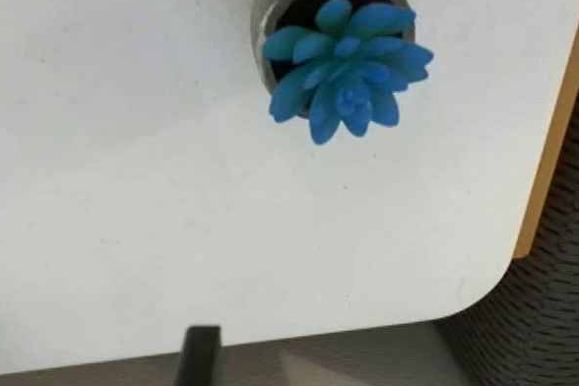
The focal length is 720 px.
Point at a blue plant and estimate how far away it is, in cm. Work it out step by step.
Location: (353, 56)
Endpoints: (280, 80), (429, 51)
Size in the image = sqrt((429 - 280)**2 + (80 - 51)**2) = 152 px
Actual size ~ 5.4 cm
Distance = focal length * actual size / size in the image = 720 * 5.4 / 152 = 25.6 cm
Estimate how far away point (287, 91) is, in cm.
25.5
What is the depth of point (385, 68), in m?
0.254
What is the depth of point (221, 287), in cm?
40.6
